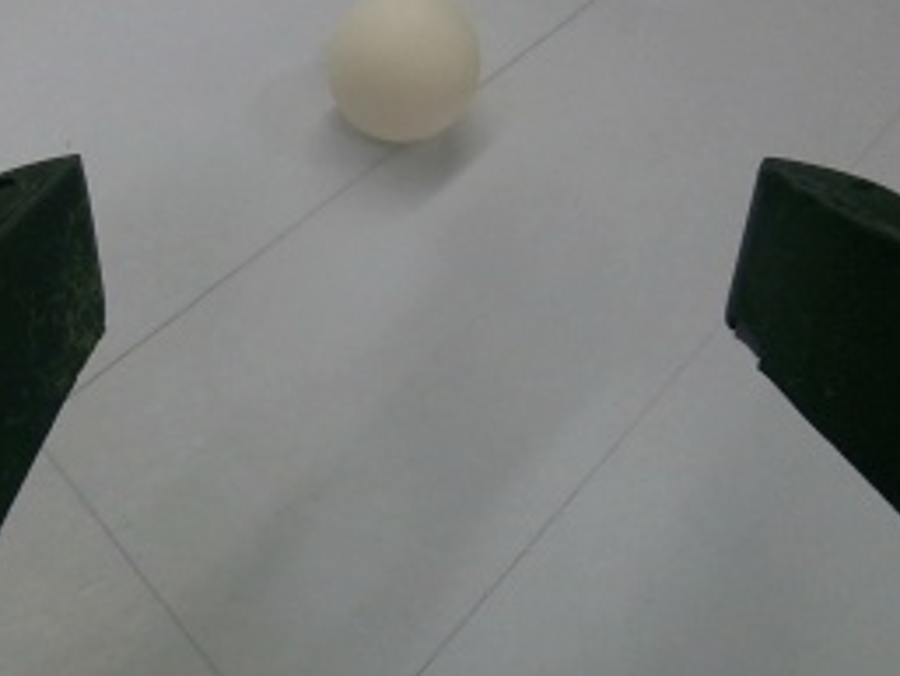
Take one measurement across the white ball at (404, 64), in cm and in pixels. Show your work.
Physical size ≈ 3.7 cm
Opposite edges: (330, 64), (478, 64)
Size in pixels = 478 - 330 = 148 px
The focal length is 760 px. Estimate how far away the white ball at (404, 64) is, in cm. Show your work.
Distance from the camera = focal length × physical size / size in pixels = 760 × 3.7 / 148 = 19.0 cm
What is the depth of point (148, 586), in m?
0.149
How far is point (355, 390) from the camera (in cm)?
17.2
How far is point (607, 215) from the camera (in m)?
0.200
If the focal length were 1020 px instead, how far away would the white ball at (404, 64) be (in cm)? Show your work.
Distance from the camera = focal length × physical size / size in pixels = 1020 × 3.7 / 148 = 25.5 cm
